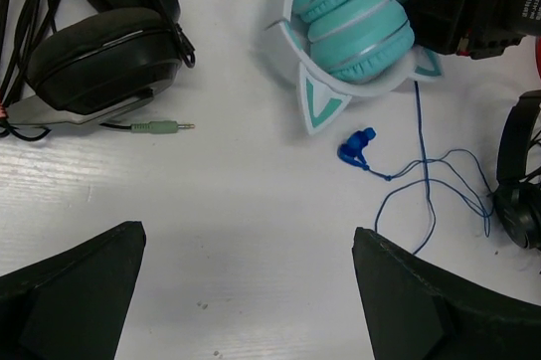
Which horizontal direction in the frame leads the headphones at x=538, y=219 to the ear cup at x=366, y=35?
a. left
b. right
Answer:
a.
Is the ear cup too wide relative to a 10 cm gripper opening?
a. Yes
b. No
Answer:
b.
I need the image direction: is the headphones up or down from the ear cup in this shot?
a. down
b. up
Answer:
a.
